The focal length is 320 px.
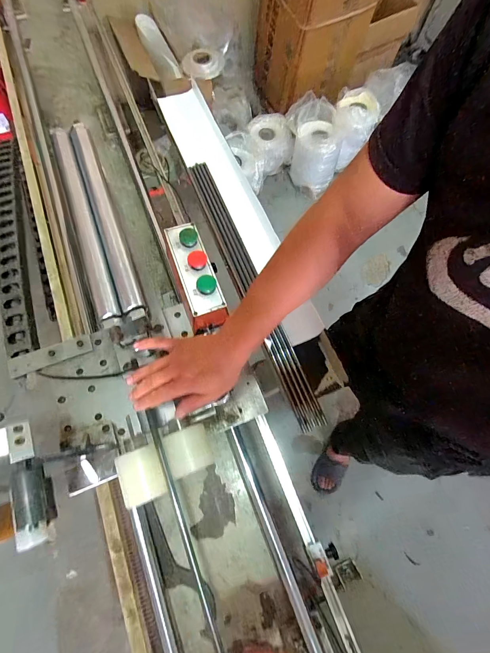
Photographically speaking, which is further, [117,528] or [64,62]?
[64,62]

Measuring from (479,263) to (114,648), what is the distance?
1.767 m

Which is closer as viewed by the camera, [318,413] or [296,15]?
[318,413]

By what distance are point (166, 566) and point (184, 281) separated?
0.566m

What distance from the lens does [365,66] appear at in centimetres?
200.0

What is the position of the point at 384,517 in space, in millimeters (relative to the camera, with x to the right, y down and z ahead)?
(567, 780, 1291)

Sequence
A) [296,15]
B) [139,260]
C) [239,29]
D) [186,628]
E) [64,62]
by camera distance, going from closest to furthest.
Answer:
[186,628] < [139,260] < [64,62] < [296,15] < [239,29]

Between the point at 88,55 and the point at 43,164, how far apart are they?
75.8 centimetres

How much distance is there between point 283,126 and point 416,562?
2037 millimetres

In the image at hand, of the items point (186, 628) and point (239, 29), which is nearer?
point (186, 628)

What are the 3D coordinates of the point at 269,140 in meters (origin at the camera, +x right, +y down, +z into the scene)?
(0.132, -0.991, 1.684)

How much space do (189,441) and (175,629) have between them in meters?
0.415

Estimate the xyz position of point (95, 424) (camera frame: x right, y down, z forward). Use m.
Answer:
(-0.293, 0.191, 0.620)

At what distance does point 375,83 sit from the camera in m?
1.594

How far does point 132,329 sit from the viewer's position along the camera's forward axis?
579 mm

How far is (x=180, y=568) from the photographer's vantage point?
2.041ft

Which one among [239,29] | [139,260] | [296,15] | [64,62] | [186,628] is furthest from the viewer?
[239,29]

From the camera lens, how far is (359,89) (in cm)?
159.7

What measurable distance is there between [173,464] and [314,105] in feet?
5.756

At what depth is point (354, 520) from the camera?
1.290m

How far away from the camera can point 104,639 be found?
4.021 feet

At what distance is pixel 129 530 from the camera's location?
2.112 feet

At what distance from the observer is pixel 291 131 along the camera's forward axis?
1.638m
